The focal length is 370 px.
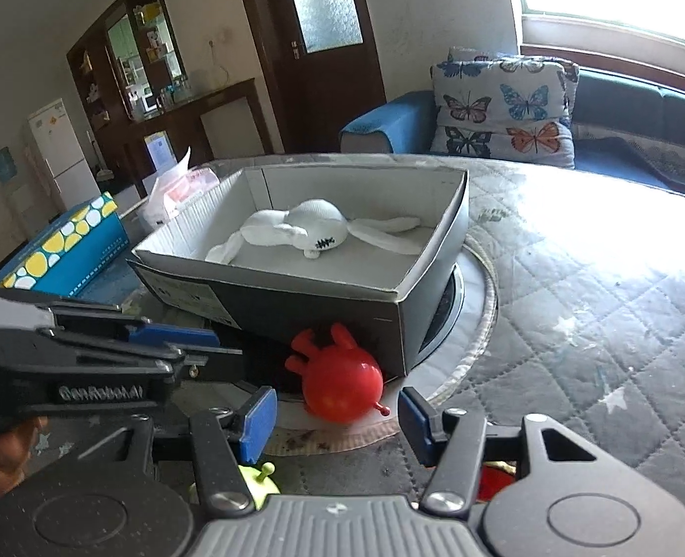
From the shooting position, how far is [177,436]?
0.268 ft

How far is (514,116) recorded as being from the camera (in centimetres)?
126.7

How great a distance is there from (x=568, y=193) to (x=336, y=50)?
2.143 metres

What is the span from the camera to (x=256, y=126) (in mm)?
2496

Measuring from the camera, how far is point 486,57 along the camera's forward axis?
135.7 centimetres

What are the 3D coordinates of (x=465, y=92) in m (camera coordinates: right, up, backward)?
(0.520, 0.801, -1.359)

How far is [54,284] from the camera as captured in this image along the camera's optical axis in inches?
15.64

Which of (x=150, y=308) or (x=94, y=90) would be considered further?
(x=94, y=90)

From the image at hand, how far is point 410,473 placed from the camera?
0.589 ft

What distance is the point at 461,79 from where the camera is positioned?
1.348 metres

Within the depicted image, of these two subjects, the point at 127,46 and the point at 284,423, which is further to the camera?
the point at 127,46

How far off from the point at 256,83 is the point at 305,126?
482mm

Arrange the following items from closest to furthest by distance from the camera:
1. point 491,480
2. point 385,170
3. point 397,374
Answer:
point 491,480 → point 397,374 → point 385,170

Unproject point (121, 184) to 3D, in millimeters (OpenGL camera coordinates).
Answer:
(-2515, 1119, -3567)

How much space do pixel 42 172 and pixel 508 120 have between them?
4.442 m

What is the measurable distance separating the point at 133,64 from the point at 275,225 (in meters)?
4.517

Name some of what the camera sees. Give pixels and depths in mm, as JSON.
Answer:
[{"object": "red toy", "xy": [342, 388], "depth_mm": 200}, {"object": "open box", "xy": [401, 319], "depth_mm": 203}, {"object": "white plush", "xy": [307, 233], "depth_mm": 335}, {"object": "quilted table", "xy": [608, 309], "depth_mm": 237}]

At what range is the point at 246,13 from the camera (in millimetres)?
1934
